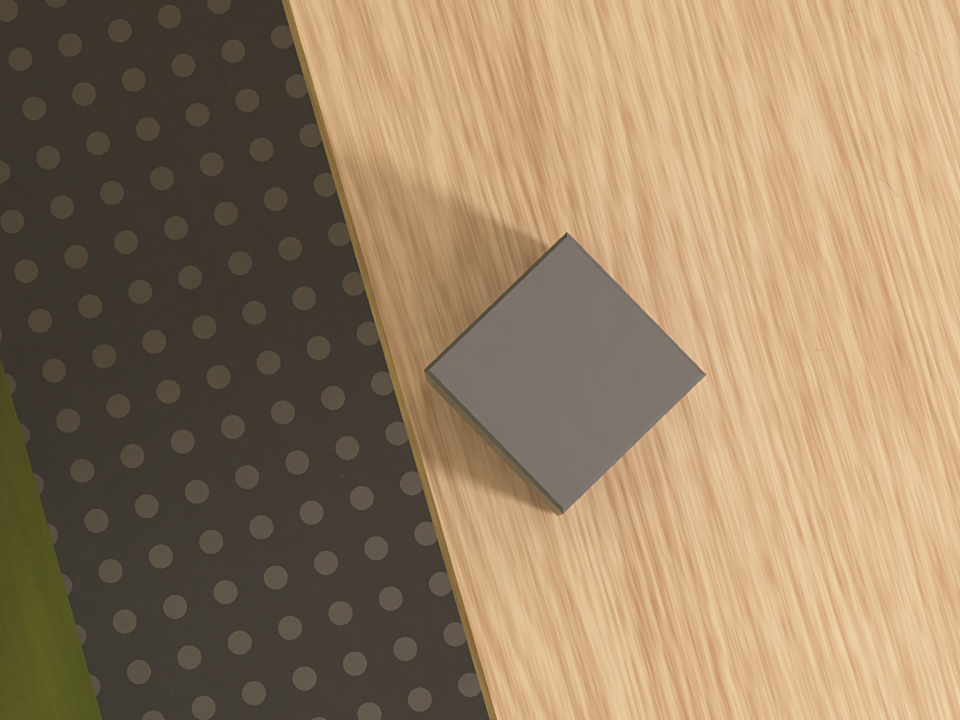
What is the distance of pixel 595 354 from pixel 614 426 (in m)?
0.02

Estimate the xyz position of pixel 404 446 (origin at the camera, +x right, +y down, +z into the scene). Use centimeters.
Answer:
(-4.0, 4.5, 149.0)

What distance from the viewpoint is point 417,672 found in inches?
58.34

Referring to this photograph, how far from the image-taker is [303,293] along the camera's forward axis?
1.50 metres

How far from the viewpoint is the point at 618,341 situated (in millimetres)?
722

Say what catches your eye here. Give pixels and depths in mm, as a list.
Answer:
- block [563, 374]: 721 mm

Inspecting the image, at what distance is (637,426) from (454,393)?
47mm

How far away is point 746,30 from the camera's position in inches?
30.65

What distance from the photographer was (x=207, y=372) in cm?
149.2

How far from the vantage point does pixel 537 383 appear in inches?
28.38

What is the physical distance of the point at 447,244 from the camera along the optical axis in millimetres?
775

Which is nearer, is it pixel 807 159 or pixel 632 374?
pixel 632 374

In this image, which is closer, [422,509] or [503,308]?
[503,308]

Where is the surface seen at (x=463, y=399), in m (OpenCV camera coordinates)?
(-0.004, 0.010, 0.721)

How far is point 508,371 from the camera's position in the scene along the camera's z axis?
2.366 ft

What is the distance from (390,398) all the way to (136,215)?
16.6cm

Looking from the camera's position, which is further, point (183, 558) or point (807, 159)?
point (183, 558)

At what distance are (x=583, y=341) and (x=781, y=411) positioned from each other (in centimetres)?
7.7
